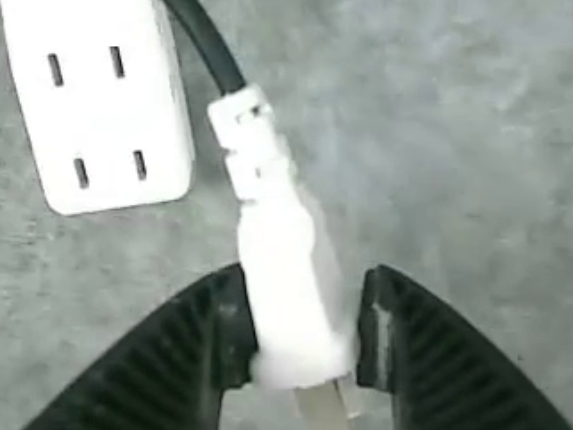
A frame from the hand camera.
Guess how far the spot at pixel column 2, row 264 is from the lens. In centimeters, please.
Approximately 20.4 cm.
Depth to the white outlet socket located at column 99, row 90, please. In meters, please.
Roughly 0.160 m from the viewpoint.
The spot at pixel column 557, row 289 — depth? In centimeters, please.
About 21.5 cm.
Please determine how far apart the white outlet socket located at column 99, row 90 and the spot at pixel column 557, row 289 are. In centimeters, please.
I'd say 13.1 cm.
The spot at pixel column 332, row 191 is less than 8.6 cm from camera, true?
No
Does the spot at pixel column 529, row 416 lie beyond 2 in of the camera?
Yes
